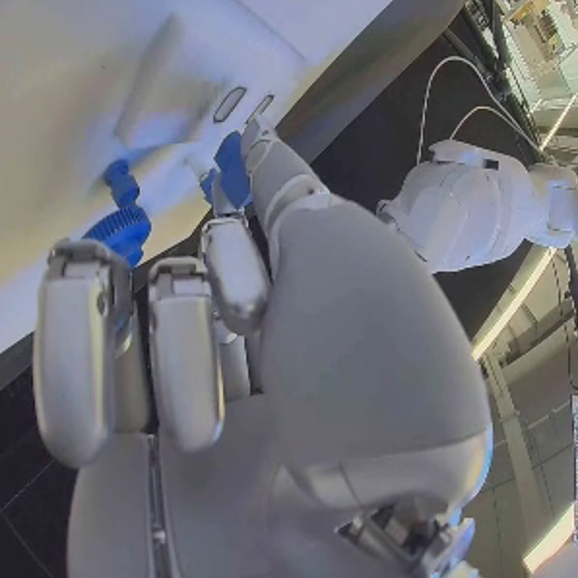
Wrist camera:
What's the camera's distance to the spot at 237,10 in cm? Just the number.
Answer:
7.9
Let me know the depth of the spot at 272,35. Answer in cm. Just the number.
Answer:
10.6
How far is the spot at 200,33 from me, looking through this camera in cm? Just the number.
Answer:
7.6
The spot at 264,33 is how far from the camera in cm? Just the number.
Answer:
10.1
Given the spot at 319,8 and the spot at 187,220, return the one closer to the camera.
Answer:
spot at 319,8
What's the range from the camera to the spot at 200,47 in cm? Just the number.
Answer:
8.1
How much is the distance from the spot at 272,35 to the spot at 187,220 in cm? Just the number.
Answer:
19.6
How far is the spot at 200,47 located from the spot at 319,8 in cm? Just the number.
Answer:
6.9
